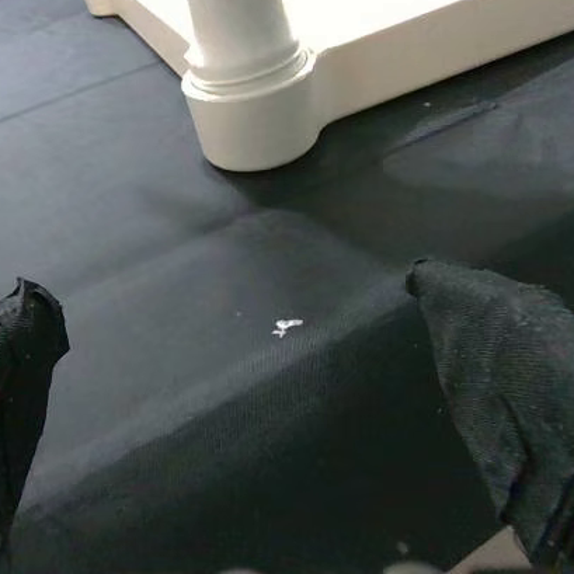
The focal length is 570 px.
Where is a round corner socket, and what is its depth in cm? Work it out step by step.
Position in the image: (254, 125)
Edges: (195, 125), (315, 105)
Span in the image = sqrt((315 - 195)^2 + (125 - 105)^2) = 122 px
Actual span: about 4.8 cm
Depth = focal length * actual span / span in the image = 570 * 4.8 / 122 = 22.4 cm
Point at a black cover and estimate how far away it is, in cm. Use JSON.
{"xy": [532, 383], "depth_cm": 6.9}
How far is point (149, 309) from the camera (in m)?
0.183
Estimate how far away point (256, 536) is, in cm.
14.5
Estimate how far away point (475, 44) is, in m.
0.251
